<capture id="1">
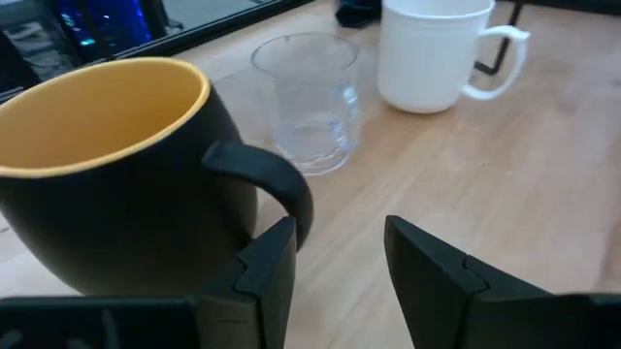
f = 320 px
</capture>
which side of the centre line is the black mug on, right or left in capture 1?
left
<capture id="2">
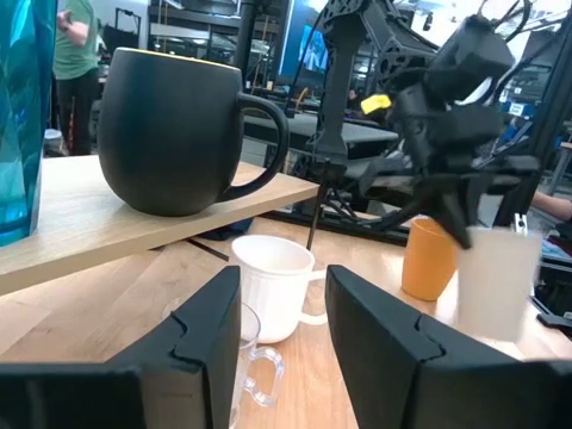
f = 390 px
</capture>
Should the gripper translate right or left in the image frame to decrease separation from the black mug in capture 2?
left
